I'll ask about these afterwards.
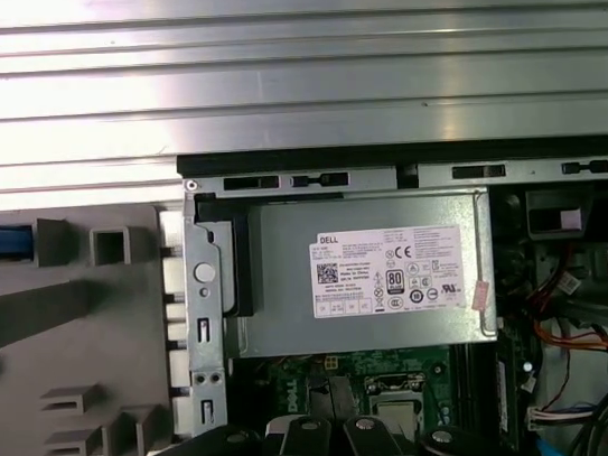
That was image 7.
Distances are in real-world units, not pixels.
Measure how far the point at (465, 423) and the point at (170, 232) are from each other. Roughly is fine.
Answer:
29 cm.
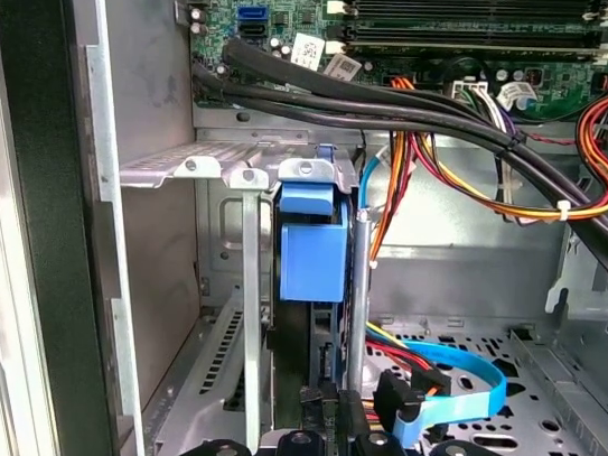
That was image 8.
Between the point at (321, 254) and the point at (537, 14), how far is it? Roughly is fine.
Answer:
20 cm.
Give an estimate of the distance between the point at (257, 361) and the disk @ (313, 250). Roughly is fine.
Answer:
5 cm.
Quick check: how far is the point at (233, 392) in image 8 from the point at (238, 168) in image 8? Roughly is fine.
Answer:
13 cm.
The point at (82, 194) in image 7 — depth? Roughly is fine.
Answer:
38 cm.
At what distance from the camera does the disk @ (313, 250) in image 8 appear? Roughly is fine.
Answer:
14 cm.
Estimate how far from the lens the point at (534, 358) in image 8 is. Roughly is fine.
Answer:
27 cm.
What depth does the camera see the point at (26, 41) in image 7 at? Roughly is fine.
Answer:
38 cm.
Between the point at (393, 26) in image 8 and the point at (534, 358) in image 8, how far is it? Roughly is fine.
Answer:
21 cm.
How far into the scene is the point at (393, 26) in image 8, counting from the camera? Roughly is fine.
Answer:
25 cm.
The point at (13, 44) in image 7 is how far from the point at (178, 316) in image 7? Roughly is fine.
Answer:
28 cm.
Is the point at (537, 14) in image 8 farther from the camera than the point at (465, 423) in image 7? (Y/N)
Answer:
N.
